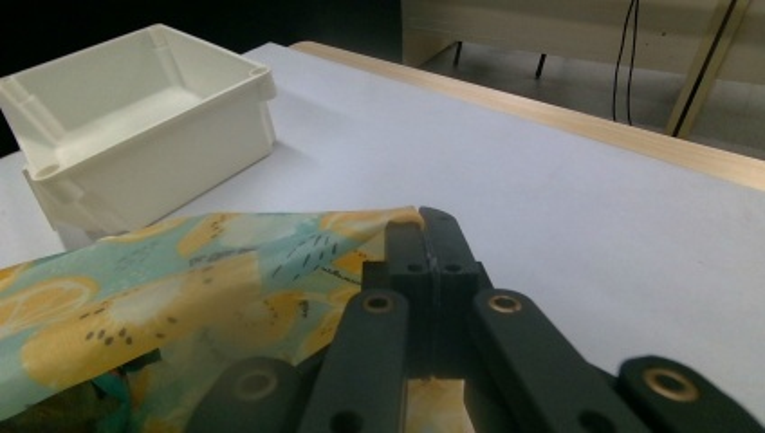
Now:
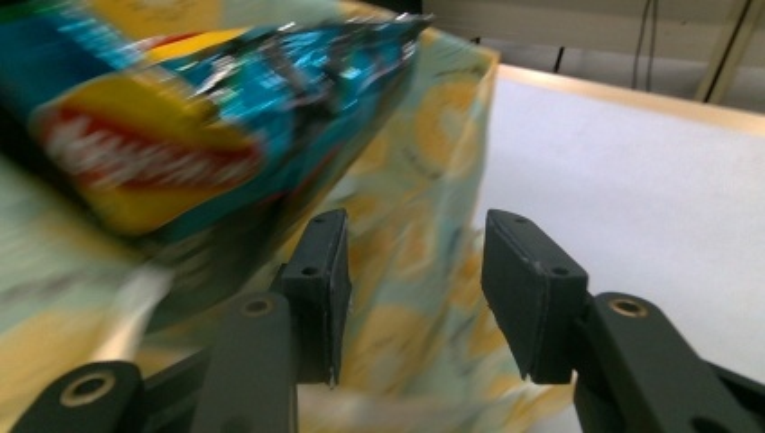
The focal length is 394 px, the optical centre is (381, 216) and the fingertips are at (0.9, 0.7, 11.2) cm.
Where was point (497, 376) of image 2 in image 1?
out of view
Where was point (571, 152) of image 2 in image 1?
[542, 199]
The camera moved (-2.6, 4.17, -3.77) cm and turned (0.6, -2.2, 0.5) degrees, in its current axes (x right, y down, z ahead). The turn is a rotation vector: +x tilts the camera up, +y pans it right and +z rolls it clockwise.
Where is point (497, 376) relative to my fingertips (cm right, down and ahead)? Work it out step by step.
In image 1: out of view, so can't triangulate
Depth by eye ≈ 18.6 cm
Right of the camera = (x - centre x) · depth / focal length = (497 - 381) · 18.6 / 394 = 5.5 cm
Down from the camera = (y - centre y) · depth / focal length = (376 - 216) · 18.6 / 394 = 7.6 cm
Offset = (right, down, depth) - fingertips = (5.5, 7.6, 18.6) - (0.9, 0.7, 11.2) = (4.6, 6.9, 7.4) cm
Is that point where the fingertips would close? no
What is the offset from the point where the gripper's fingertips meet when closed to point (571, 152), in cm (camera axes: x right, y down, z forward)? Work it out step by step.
In image 1: (542, 199)
Lens distortion: small
With the camera's turn undone = (542, 199) rotated by (-0.6, 2.2, -0.5) degrees = (560, 201)
Disparity in y = 201 - 152 = 49 px
Pixels from centre = 201 - 216 = -15 px
Depth = (focal length · move down - pixels from centre · move ahead) / disparity = (394 · 4.17 - (-15) · (-3.77)) / 49 = (1642.98 - 56.55) / 49 = 1586.43 / 49 = 32.4 cm
Right of the camera = (x - centre x) · depth / focal length = (571 - 381) · 32.4 / 394 = 15.6 cm
Down from the camera = (y - centre y) · depth / focal length = (152 - 216) · 32.4 / 394 = -5.3 cm
Offset = (right, down, depth) - fingertips = (15.6, -5.3, 32.4) - (0.9, 0.7, 11.2) = (14.7, -6.0, 21.2) cm
Is that point where the fingertips would close? no
